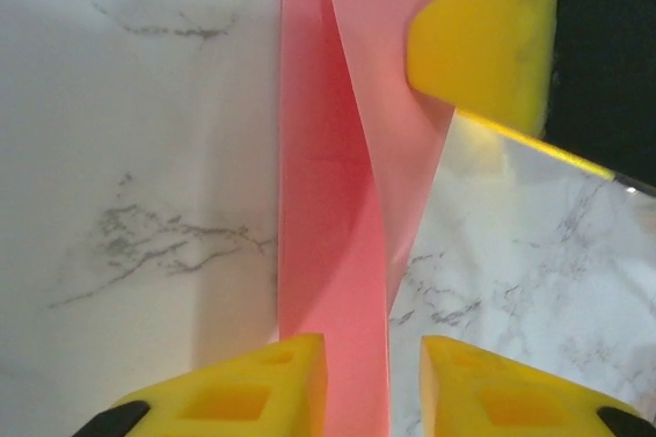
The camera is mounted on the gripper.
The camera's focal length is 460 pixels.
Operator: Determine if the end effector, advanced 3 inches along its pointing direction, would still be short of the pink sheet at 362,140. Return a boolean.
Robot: false
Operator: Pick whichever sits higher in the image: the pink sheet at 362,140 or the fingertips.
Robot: The pink sheet at 362,140 is higher in the image.
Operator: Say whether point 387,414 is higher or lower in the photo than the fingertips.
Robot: Point 387,414 is lower in the photo.
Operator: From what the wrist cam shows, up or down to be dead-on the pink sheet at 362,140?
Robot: Shift up.
